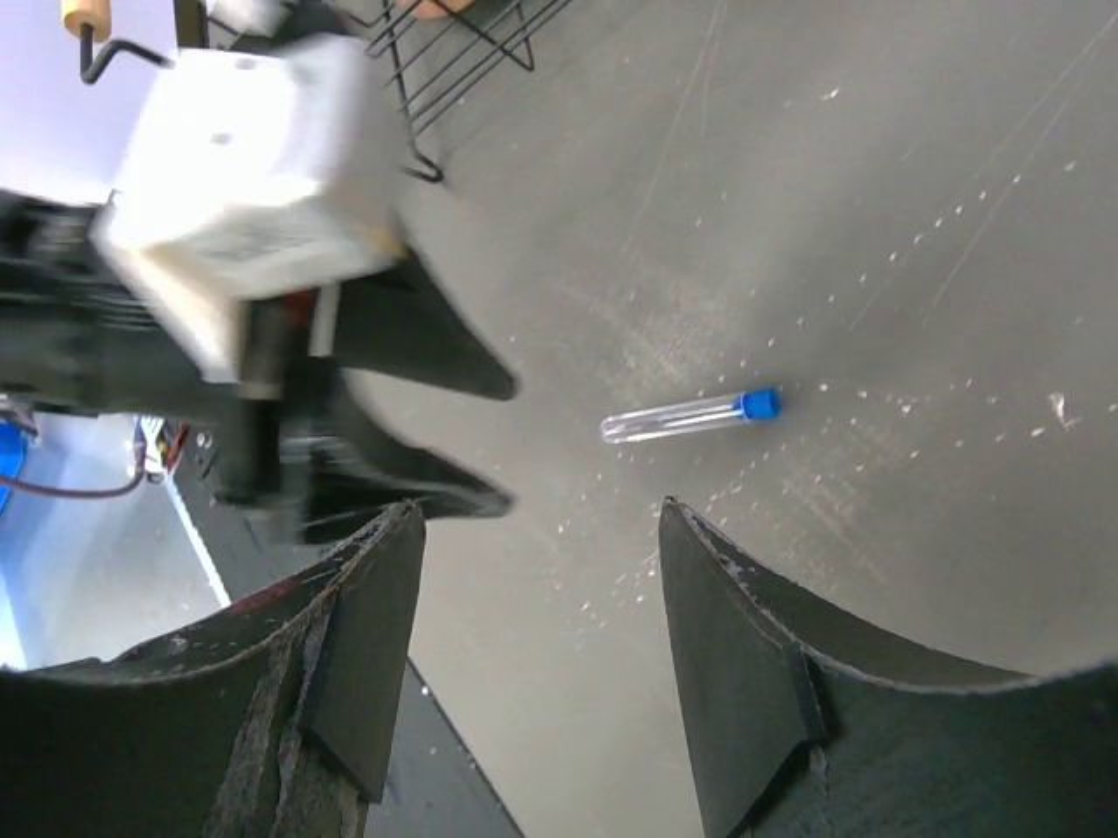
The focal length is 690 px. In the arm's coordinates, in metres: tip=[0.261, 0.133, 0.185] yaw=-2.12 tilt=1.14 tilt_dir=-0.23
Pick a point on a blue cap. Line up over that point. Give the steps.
Blue cap: pixel (759, 405)
Going straight down, the gripper lands at: (781, 529)
Error right in the picture ≈ -0.004 m
Error up in the picture ≈ 0.052 m
Picture right, in the arm's axes = (cos(yaw), sin(yaw)) = (cos(-2.12), sin(-2.12)) = (-0.522, -0.853)
Picture up, in the arm's axes = (-sin(yaw), cos(yaw)) = (0.853, -0.522)
Move = error right × picture right + error up × picture up = -0.004 × (-0.522, -0.853) + 0.052 × (0.853, -0.522) = (0.046, -0.024) m
New position = tip + move = (0.261, 0.133) + (0.046, -0.024) = (0.307, 0.109) m
Distance to move = √(0.046² + (-0.024)²) = 0.052 m
Lined up already (within 0.02 m)? 0.052 ≥ 0.02, so no
